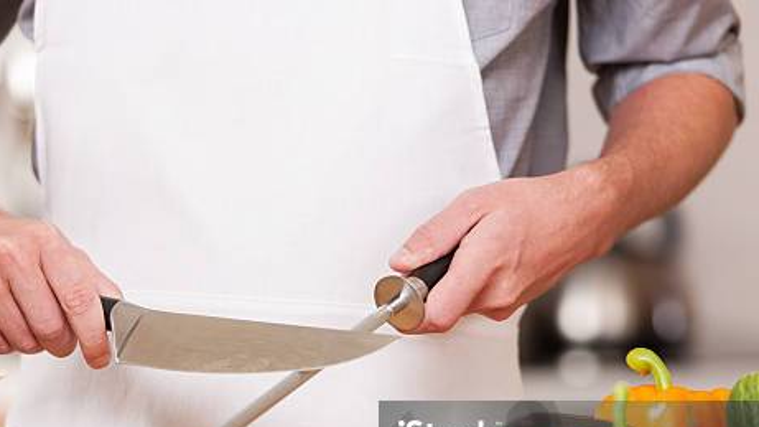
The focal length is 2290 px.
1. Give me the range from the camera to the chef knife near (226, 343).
The depth is 1.53 m.
